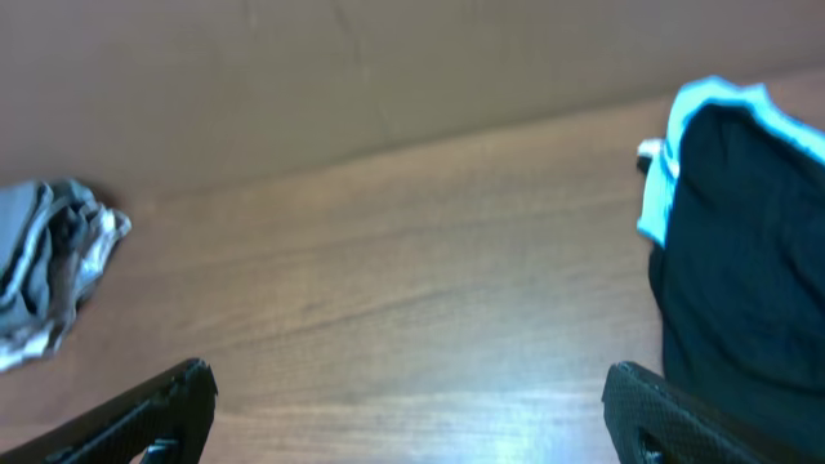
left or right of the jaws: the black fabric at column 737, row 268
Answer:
right
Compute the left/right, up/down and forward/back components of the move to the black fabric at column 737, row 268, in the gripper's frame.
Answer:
30.4 centimetres right, then 12.1 centimetres down, then 26.6 centimetres forward
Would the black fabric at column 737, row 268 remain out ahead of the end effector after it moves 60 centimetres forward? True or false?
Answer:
false
